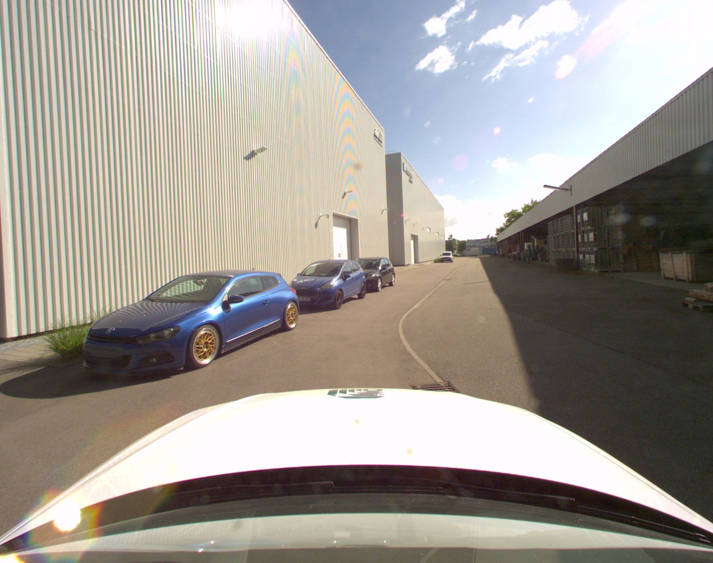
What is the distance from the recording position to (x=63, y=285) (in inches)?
291

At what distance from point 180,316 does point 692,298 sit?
9.93 meters

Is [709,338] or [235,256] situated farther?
[235,256]

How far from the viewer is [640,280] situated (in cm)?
1254

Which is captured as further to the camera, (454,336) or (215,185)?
(215,185)

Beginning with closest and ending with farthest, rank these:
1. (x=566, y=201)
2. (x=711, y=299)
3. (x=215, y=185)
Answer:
(x=711, y=299) < (x=215, y=185) < (x=566, y=201)

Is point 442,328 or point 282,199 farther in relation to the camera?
point 282,199

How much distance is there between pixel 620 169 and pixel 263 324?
15411 millimetres

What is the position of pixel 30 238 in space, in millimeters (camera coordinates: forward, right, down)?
(6801, -6769, -877)

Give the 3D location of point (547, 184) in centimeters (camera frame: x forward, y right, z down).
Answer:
(2092, 1187, -600)

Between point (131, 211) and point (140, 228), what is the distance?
51cm

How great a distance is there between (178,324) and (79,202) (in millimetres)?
5545

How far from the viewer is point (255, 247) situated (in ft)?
45.8

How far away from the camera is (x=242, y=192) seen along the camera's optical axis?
1314 centimetres

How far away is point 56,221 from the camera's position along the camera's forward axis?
7267 mm

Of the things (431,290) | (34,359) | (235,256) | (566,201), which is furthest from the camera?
(566,201)

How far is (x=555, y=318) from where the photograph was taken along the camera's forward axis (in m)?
6.93

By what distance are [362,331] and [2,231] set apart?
736 cm

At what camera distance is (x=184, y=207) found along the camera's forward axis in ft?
34.5

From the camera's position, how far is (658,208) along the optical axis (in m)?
32.5

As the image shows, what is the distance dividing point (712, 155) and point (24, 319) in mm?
25366

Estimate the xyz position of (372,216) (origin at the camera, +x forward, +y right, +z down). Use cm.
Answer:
(2991, 140, -575)

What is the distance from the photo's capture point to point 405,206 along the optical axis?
4388 centimetres
